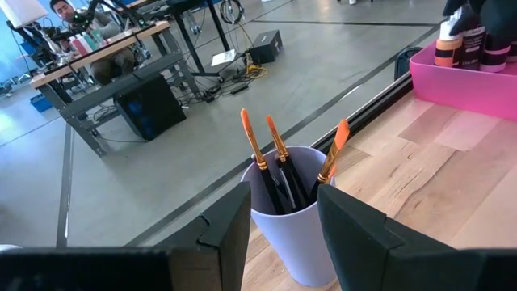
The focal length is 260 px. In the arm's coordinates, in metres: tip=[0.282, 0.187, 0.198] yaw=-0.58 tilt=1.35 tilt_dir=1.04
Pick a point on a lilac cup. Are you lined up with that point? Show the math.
Lilac cup: pixel (291, 242)
Where the gripper would land if lowered straight down: below the picture
Offset right in the picture ≈ -0.011 m
Offset up in the picture ≈ 0.051 m
Picture right, in the arm's axes = (cos(yaw), sin(yaw)) = (cos(-0.58), sin(-0.58)) = (0.836, -0.548)
Picture up, in the arm's axes = (-sin(yaw), cos(yaw)) = (0.548, 0.836)
Move = offset right × picture right + offset up × picture up = -0.011 × (0.836, -0.548) + 0.051 × (0.548, 0.836) = (0.019, 0.049) m
Goal = tip + move = (0.282, 0.187) + (0.019, 0.049) = (0.301, 0.236) m
Distance to move = √(0.019² + 0.049²) = 0.053 m
Lined up (within 0.02 m)? 0.053 ≥ 0.02, so no
